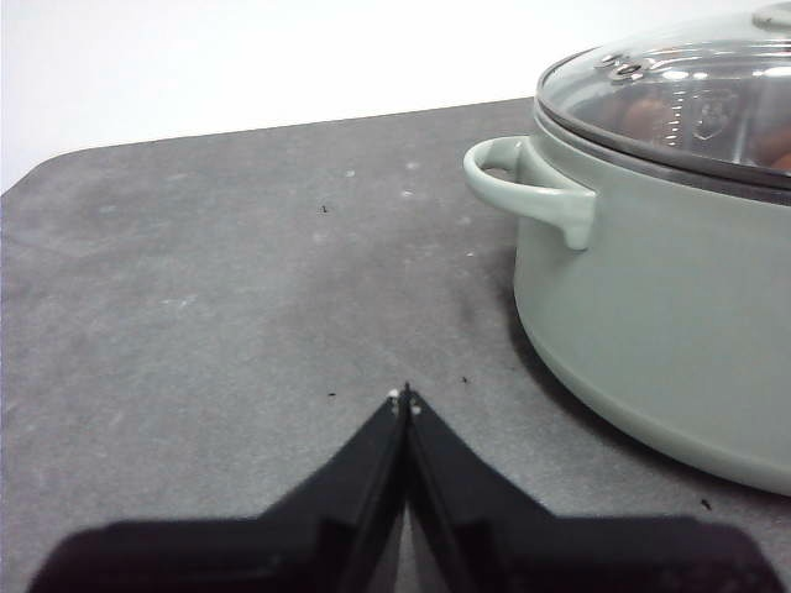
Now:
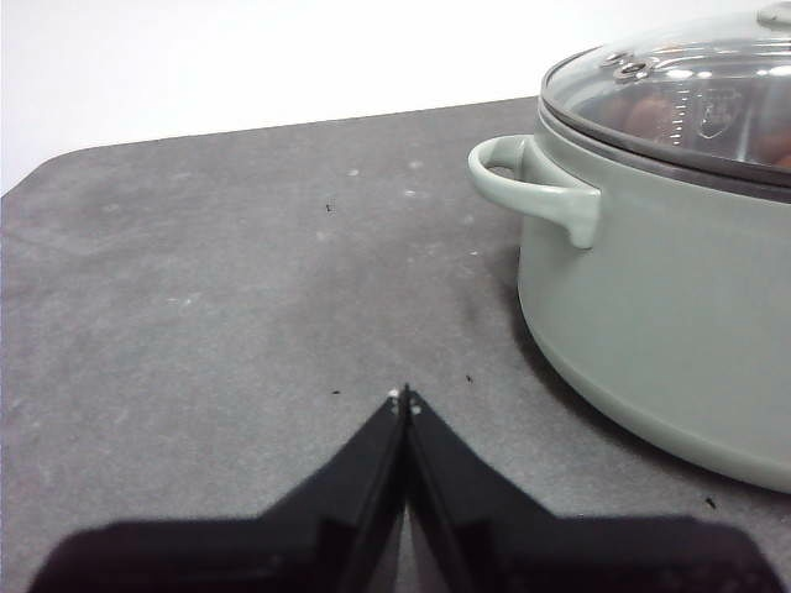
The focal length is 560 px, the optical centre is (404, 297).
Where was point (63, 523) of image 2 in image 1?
[57, 526]
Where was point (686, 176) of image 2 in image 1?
[681, 177]
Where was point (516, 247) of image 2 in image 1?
[512, 248]
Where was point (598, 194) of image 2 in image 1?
[593, 196]
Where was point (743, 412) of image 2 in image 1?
[738, 413]
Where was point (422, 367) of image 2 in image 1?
[418, 369]
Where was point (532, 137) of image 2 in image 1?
[527, 138]
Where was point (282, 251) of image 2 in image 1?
[278, 252]
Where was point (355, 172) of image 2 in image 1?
[351, 173]
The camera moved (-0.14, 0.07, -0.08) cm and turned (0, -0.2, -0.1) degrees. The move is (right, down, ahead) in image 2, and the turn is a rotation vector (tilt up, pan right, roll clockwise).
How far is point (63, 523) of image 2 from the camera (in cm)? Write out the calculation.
In image 1: (57, 526)
Lens distortion: small
Corrected for the turn = (57, 526) rotated by (0, 0.2, 0.1) degrees = (59, 525)
Shift in x = 59 - 63 = -4 px, too small to triangulate
Depth ~ 25.1 cm
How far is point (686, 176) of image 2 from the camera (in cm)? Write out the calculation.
In image 1: (681, 177)
Lens distortion: small
Corrected for the turn = (681, 177) rotated by (0, 0.2, 0.1) degrees = (684, 177)
Shift in x = 684 - 686 = -2 px, too small to triangulate
Depth ~ 17.9 cm
